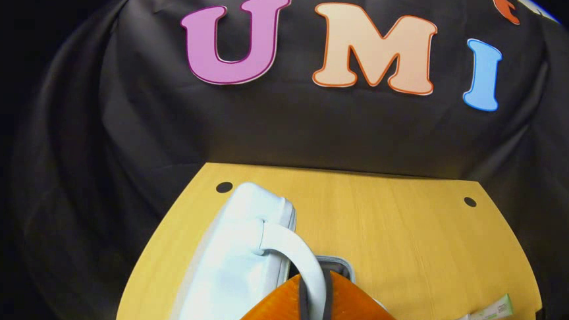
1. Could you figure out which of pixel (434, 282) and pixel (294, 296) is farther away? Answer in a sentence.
I'd go with pixel (434, 282).
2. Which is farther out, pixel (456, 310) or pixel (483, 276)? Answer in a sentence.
That would be pixel (483, 276).
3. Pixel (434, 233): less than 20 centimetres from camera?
no
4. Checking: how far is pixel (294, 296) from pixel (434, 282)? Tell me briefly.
About 32.1 centimetres.
